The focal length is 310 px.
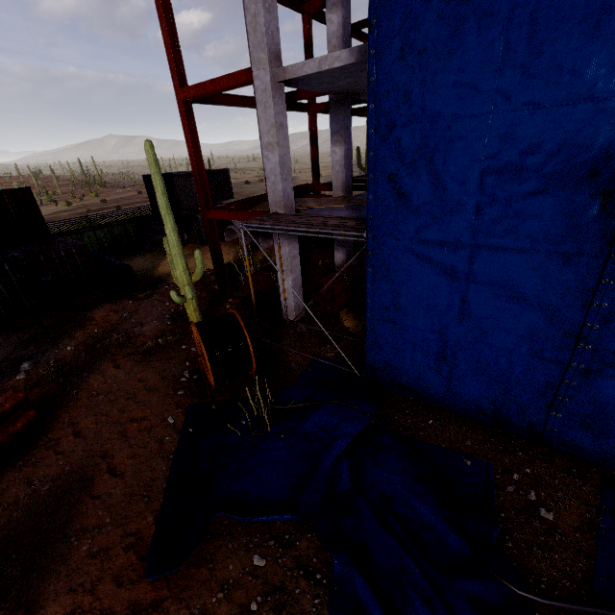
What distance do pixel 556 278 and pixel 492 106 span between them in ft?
9.42

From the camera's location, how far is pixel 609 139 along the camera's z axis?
4.06 m

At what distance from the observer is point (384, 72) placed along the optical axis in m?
5.22

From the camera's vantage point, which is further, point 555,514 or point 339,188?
point 339,188

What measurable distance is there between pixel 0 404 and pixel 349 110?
45.6 feet

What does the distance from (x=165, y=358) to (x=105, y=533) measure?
5.35 metres

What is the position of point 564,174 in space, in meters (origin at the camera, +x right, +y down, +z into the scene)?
(3.72, -1.93, 4.45)

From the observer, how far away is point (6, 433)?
22.7ft

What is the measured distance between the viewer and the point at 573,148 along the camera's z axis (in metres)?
4.29

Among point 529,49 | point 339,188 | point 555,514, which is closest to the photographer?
point 529,49

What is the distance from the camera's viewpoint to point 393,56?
16.6ft

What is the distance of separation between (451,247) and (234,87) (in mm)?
8528

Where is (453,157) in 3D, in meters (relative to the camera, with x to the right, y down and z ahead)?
(2.44, -2.52, 5.15)

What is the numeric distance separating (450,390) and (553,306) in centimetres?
280

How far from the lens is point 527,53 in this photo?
418cm

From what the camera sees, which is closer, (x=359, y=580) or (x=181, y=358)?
(x=359, y=580)

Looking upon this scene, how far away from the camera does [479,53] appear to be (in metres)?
4.45

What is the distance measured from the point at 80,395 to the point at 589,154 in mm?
12122

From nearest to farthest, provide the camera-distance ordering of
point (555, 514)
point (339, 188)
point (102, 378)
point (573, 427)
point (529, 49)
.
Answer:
point (529, 49) < point (555, 514) < point (573, 427) < point (102, 378) < point (339, 188)

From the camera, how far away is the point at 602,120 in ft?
13.2

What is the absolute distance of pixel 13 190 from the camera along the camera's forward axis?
15.6 meters

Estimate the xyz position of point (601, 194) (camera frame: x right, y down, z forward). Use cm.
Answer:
(412, -158, 432)

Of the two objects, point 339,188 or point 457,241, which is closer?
point 457,241
